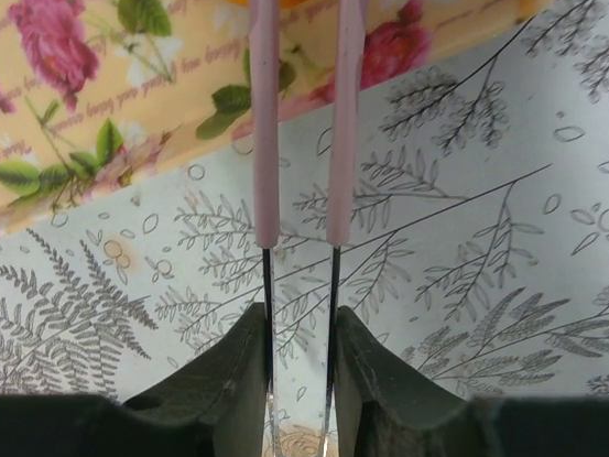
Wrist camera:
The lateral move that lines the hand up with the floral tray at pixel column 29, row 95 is 100 mm left.
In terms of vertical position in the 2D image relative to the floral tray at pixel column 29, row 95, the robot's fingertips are further down.
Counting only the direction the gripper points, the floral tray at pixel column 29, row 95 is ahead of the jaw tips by 74 mm.
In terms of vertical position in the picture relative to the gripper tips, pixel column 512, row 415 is further down.
